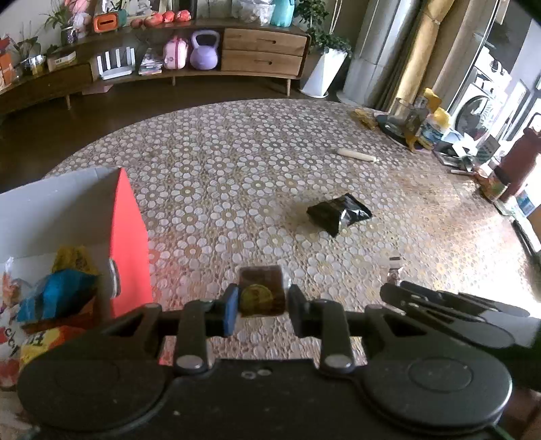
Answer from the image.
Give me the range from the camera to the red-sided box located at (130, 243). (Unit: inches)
Approximately 7.6 in.
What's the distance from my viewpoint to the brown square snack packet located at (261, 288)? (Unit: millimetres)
Approximately 130 mm.
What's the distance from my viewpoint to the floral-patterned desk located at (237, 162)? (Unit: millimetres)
Approximately 373 mm.
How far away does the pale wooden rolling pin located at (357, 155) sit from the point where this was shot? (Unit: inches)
Approximately 16.6 in.
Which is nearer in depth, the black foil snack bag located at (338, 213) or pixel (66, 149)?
The black foil snack bag located at (338, 213).
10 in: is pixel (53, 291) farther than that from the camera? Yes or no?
No.
